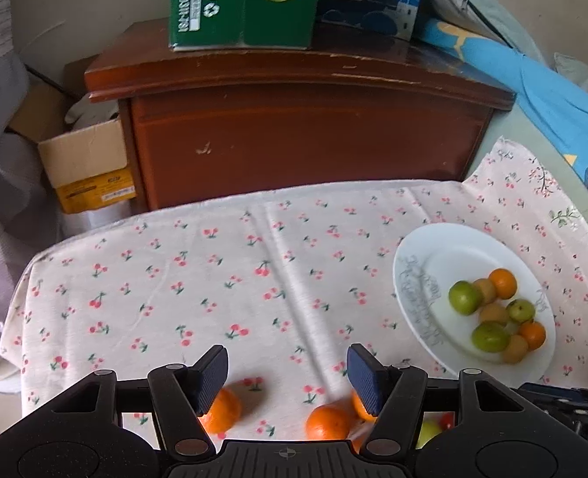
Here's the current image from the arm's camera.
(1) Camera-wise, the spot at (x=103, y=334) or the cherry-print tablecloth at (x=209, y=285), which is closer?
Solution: spot at (x=103, y=334)
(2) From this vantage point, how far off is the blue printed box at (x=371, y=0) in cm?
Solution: 41.2
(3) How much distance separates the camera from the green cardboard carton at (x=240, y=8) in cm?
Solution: 20.5
